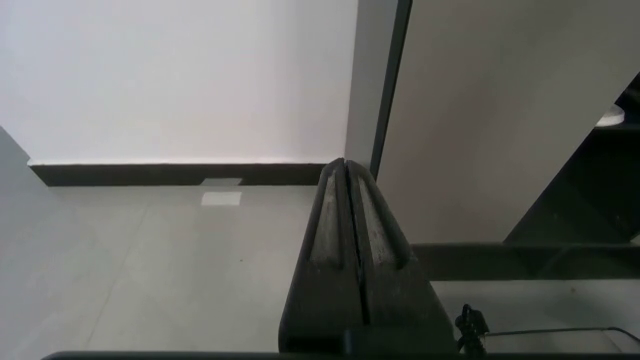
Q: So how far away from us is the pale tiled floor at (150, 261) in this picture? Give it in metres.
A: Its depth is about 0.734 metres.
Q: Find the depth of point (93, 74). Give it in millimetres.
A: The depth is 629 millimetres.
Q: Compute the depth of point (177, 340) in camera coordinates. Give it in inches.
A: Roughly 24.8 inches from the viewpoint.
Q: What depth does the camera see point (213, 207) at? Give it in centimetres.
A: Depth: 83.7 centimetres.
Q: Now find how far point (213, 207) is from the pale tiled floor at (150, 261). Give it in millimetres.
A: About 191 millimetres.
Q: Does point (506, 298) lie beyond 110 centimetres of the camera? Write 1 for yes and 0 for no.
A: 0
